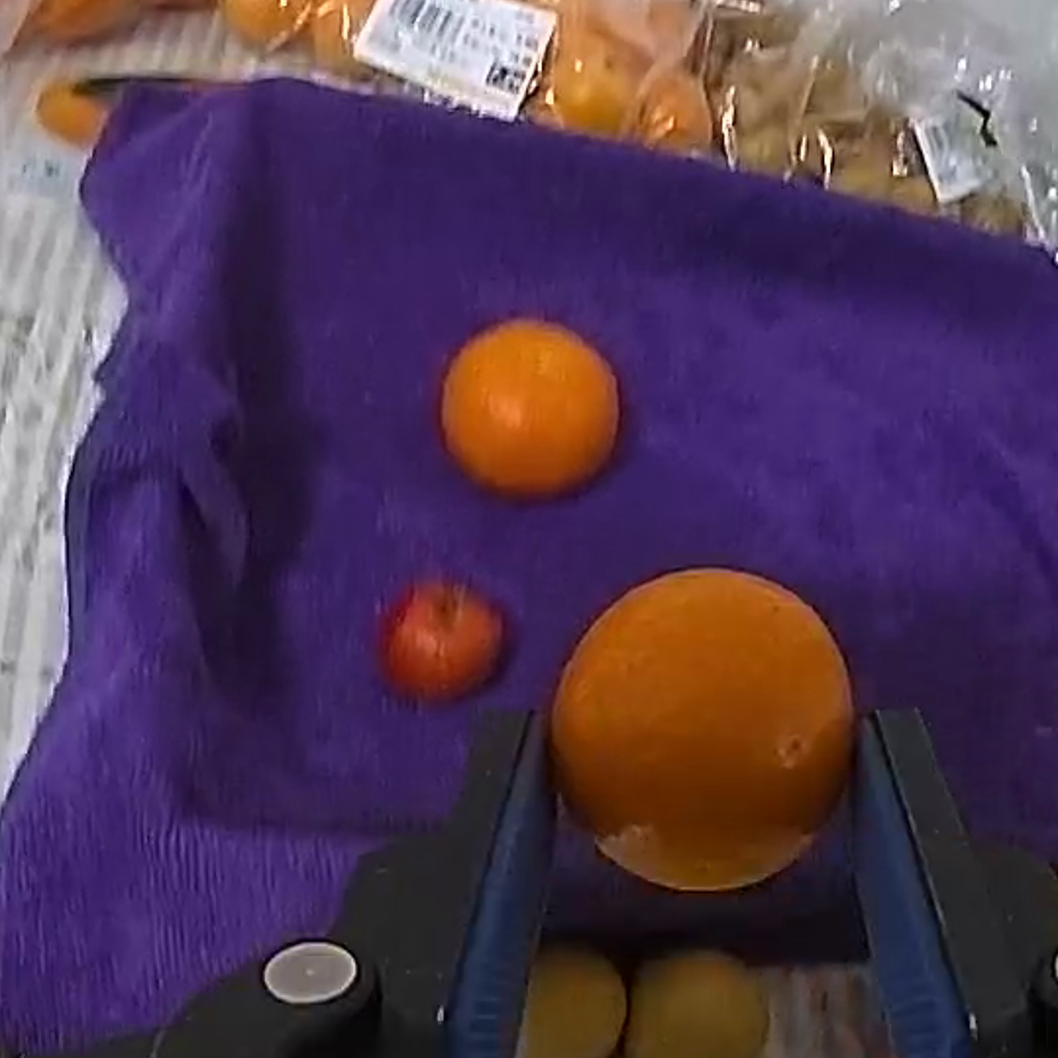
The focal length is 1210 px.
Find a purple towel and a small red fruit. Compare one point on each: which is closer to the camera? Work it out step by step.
Purple towel: pixel (719, 330), depth ≈ 34.4 cm
Small red fruit: pixel (438, 638), depth ≈ 22.2 cm
Depths: 22.2 < 34.4
Answer: small red fruit
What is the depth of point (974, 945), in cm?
8.1
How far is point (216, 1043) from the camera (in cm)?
6.8
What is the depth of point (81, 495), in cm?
19.6
